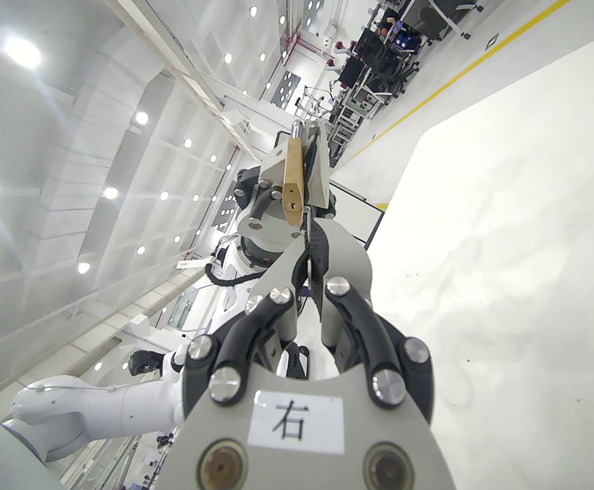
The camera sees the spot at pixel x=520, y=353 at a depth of 0.178 m.
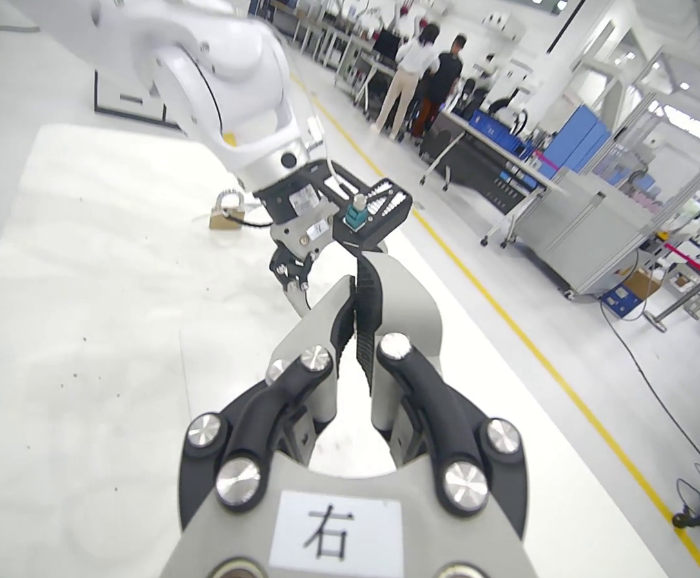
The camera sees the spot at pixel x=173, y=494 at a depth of 0.216 m.
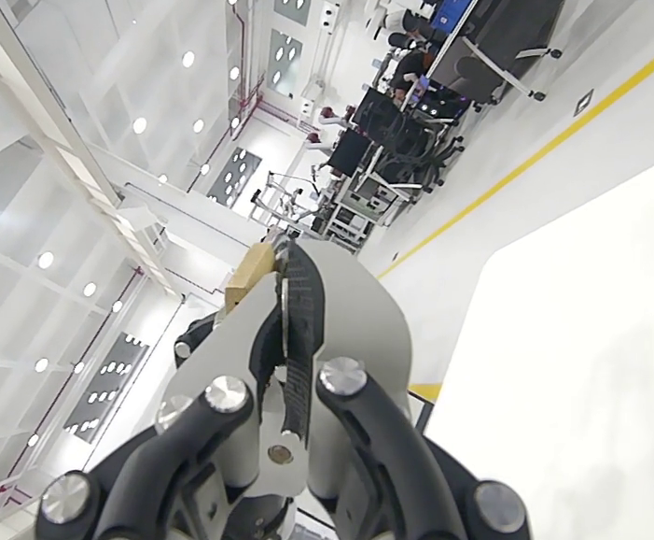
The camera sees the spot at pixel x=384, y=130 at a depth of 4.464 m.
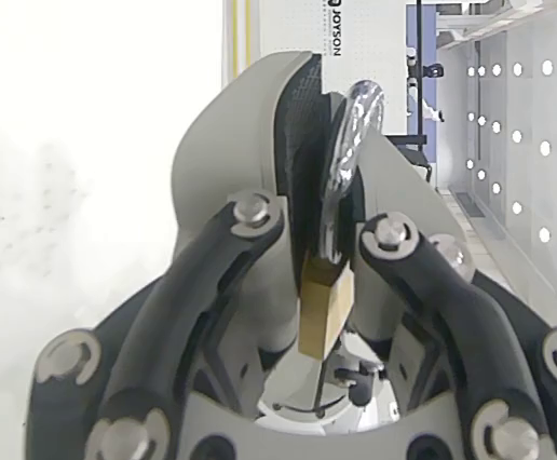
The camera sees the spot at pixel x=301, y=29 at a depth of 3.047 m.
